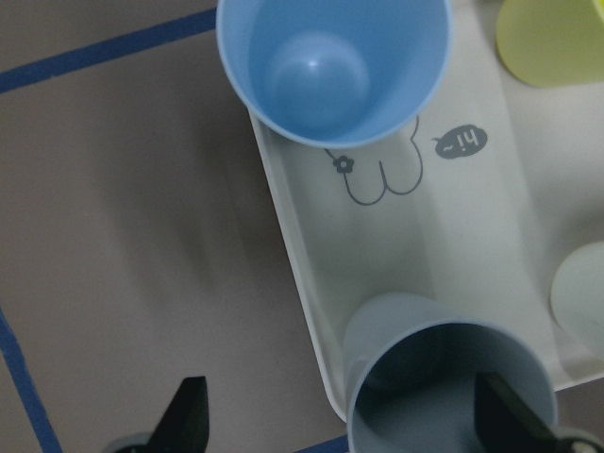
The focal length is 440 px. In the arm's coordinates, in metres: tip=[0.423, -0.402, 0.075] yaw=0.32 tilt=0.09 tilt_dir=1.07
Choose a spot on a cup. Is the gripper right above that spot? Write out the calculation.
Cup: pixel (334, 73)
Where the gripper would land: (321, 331)
Error right in the image: about 0.010 m
Error up in the image: about 0.132 m
Image right, in the arm's axes = (cos(yaw), sin(yaw)) = (cos(0.32), sin(0.32)) = (0.949, 0.315)
Image up, in the arm's axes = (-sin(yaw), cos(yaw)) = (-0.315, 0.949)
Move = error right * image right + error up * image up = 0.010 * (0.949, 0.315) + 0.132 * (-0.315, 0.949) = (-0.032, 0.128) m
Goal = tip + move = (0.423, -0.402) + (-0.032, 0.128) = (0.391, -0.274) m
Distance to move = sqrt((-0.032)^2 + 0.128^2) = 0.132 m
Lined up (within 0.02 m)? 0.132 >= 0.02, so no
